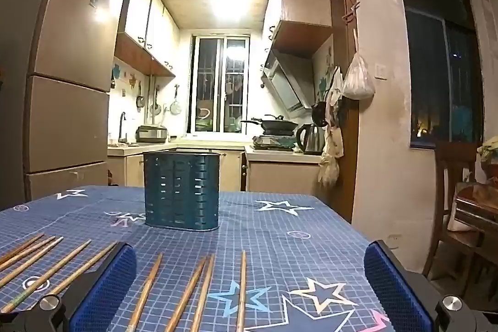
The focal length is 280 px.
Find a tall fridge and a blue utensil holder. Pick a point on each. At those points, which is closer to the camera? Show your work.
Tall fridge: pixel (49, 14), depth ≈ 74.4 cm
Blue utensil holder: pixel (181, 182), depth ≈ 49.3 cm
Comparison: 49.3 < 74.4
Closer: blue utensil holder
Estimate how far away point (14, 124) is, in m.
0.761
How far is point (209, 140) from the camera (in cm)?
338.1
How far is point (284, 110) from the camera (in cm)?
342.5
